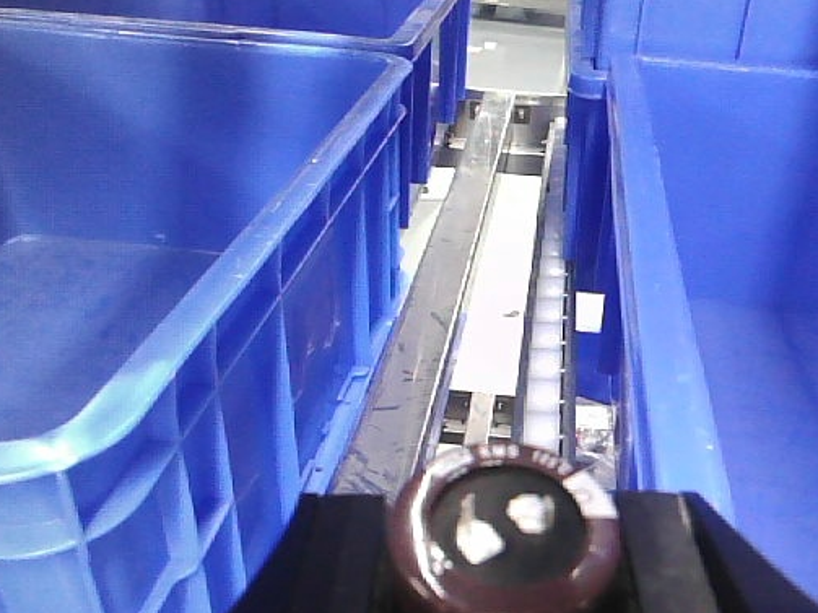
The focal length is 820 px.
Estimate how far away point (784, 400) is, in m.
0.477
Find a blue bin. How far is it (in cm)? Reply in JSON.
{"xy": [189, 265], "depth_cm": 57.7}
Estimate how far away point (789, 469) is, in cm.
42.9
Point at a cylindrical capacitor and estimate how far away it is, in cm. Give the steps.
Location: (503, 534)
Edges: (400, 596), (602, 596)
Span in the image = 602 - 400 = 202 px
Actual span ≈ 2.2 cm
Depth = focal length * actual span / span in the image = 820 * 2.2 / 202 = 8.9 cm
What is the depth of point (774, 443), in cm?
44.6
